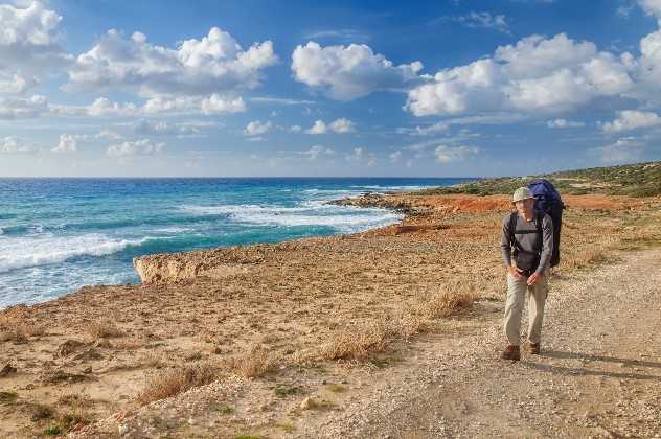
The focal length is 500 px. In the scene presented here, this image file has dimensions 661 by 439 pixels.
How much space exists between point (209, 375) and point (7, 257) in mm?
24630

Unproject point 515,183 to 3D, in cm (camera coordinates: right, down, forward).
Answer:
(2658, -520, 7219)

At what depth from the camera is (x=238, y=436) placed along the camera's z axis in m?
4.46

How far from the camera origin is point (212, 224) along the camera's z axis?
1690 inches

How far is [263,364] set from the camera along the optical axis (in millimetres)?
5980

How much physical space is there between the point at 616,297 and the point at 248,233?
28413 mm

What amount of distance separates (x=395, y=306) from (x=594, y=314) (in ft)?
12.4

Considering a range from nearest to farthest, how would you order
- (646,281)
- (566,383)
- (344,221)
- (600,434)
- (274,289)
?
1. (600,434)
2. (566,383)
3. (646,281)
4. (274,289)
5. (344,221)

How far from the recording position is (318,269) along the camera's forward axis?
16828 mm

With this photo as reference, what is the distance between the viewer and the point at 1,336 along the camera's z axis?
973cm

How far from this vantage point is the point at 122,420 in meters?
4.75

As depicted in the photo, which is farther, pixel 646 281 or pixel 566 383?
pixel 646 281

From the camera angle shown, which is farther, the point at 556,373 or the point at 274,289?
the point at 274,289

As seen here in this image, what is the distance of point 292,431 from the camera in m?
4.55

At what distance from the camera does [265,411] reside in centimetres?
499

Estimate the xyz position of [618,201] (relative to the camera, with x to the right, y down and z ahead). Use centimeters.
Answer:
(2231, -142, 3881)

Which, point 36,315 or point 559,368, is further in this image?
point 36,315

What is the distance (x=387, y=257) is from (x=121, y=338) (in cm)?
1110

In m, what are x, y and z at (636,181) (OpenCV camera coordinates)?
(35.20, -4.39, 57.69)

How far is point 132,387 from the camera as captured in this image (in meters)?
6.85

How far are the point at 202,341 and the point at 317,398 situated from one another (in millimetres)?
4261

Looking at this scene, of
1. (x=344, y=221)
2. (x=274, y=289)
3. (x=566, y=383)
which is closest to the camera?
(x=566, y=383)

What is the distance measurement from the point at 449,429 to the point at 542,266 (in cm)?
232
